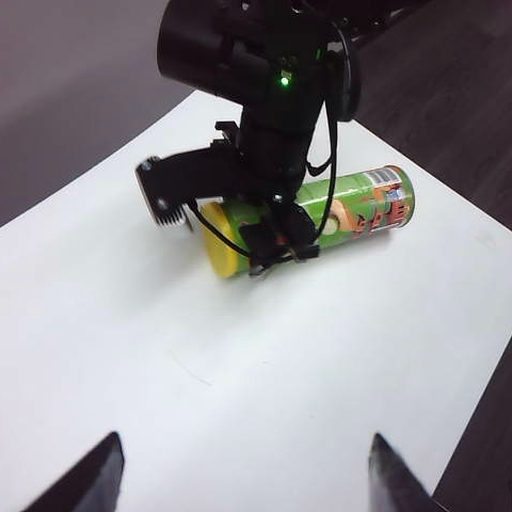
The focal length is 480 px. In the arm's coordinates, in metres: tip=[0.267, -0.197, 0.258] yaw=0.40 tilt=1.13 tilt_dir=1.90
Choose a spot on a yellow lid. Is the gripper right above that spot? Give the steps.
Yellow lid: pixel (218, 241)
Spot straight below the gripper: below the picture
Error right in the picture ~ -0.022 m
Error up in the picture ~ 0.231 m
Picture right, in the arm's axes = (cos(yaw), sin(yaw)) = (cos(0.40), sin(0.40)) = (0.921, 0.389)
Picture up, in the arm's axes = (-sin(yaw), cos(yaw)) = (-0.389, 0.921)
Move = error right * picture right + error up * picture up = -0.022 * (0.921, 0.389) + 0.231 * (-0.389, 0.921) = (-0.110, 0.204) m
New position = tip + move = (0.267, -0.197) + (-0.110, 0.204) = (0.157, 0.007) m
Distance to move = sqrt((-0.110)**2 + 0.204**2) = 0.232 m
Lined up (within 0.02 m)? 0.232 >= 0.02, so no
